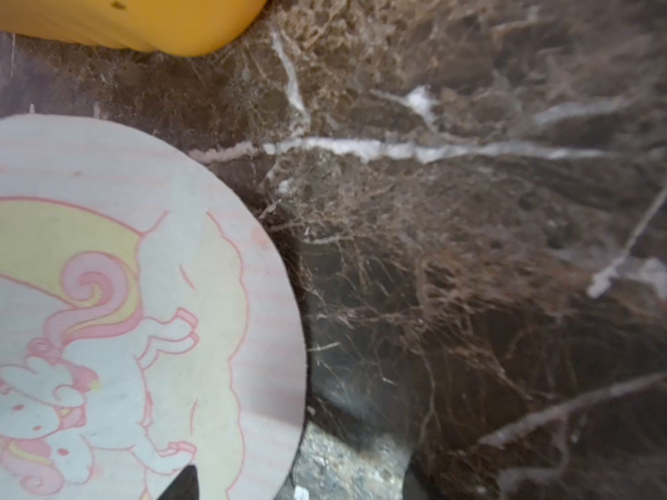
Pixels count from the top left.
What two moves in the plane normal to the approach direction would put the TCP in line with the alpaca coaster near [89, 302]?
[1] 8.2cm to the left, 2.9cm down
[2] 8.2cm to the left, 2.9cm up
[3] 8.2cm to the right, 2.9cm up
[4] 8.2cm to the right, 2.9cm down
[2]

I need the approach-axis distance from the fingertips to the alpaca coaster near [89, 302].
[1] 5.7cm
[2] 2.2cm
[3] 9.4cm
[4] 3.5cm
[4]

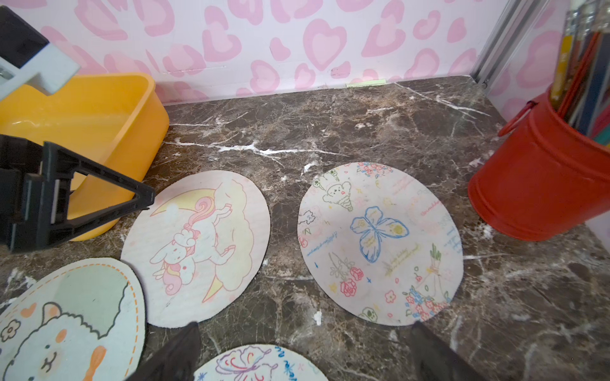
What two moves in the plane normal to the approach direction would put the TCP in line with the alpaca coaster near [73, 331]?
[1] 23.7cm to the right, 12.6cm up
[2] 23.7cm to the right, 12.6cm down
[3] 23.7cm to the left, 12.6cm down
[4] 23.7cm to the left, 12.6cm up
[3]

I need the approach-axis distance from the fingertips to the alpaca coaster near [73, 331].
[1] 7.0cm
[2] 21.7cm
[3] 12.3cm
[1]

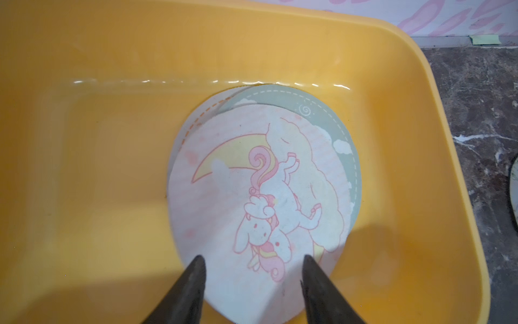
I need the approach-axis distance from the fingertips to the moon-print coaster near [259, 198].
[1] 21.6cm
[2] 10.5cm
[3] 15.1cm
[4] 7.3cm
[4]

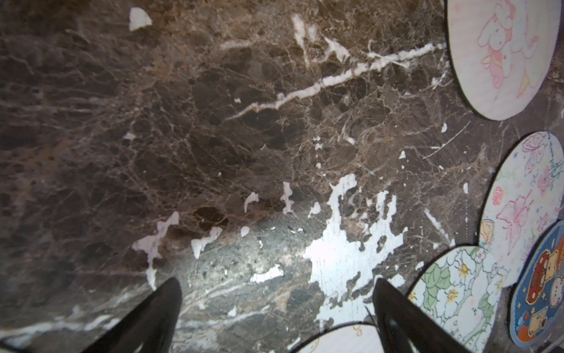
I need the approach-axis distance from the fingertips to the moon-print coaster near [502, 33].
[1] 48.1cm
[2] 15.7cm
[3] 27.5cm
[4] 8.9cm
[2]

